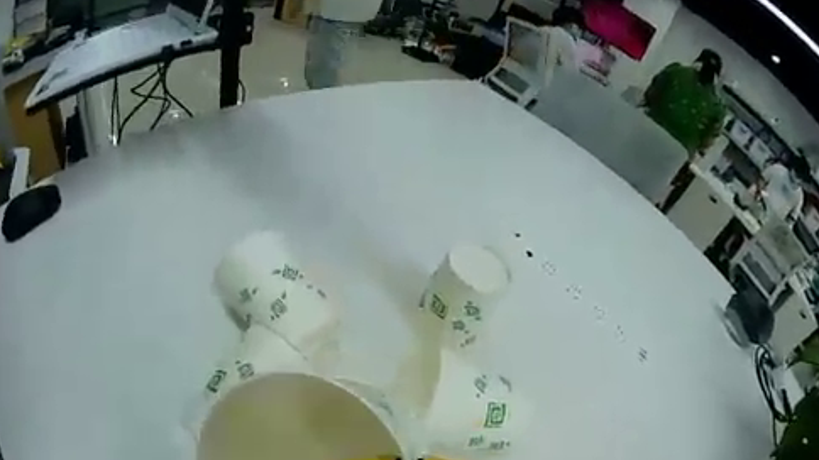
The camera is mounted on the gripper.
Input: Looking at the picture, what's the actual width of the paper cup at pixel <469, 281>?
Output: Somewhere near 5.6 centimeters.
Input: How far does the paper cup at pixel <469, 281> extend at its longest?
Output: Probably 8.0 centimeters.
